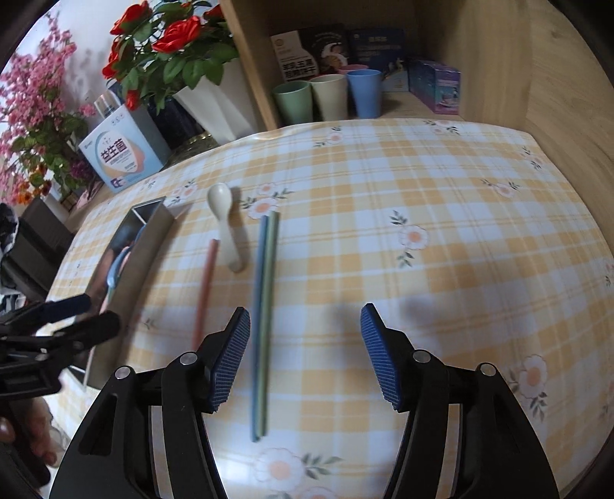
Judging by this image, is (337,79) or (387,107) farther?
(387,107)

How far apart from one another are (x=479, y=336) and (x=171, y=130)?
823 millimetres

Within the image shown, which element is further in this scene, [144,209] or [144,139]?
[144,139]

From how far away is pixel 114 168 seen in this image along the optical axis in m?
0.524

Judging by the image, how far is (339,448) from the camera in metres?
0.122

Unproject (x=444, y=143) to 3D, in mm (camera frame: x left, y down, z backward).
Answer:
(-222, -175, -293)

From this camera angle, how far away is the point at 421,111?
42.0cm

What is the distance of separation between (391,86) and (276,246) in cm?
59.8

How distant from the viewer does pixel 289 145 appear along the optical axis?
35.9cm

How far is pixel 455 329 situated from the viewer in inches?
5.95

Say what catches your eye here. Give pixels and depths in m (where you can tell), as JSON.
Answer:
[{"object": "light blue box", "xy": [123, 154], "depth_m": 0.490}, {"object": "wooden wall", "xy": [568, 115]}]

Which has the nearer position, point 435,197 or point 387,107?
point 435,197

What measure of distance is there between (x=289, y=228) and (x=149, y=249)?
0.195m

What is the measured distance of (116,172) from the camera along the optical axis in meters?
0.539

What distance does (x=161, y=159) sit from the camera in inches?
21.20

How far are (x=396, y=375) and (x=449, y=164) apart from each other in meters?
0.304

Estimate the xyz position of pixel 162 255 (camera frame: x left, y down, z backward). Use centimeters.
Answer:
(19.0, 0.1, -28.3)

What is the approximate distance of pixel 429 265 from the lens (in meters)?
0.190
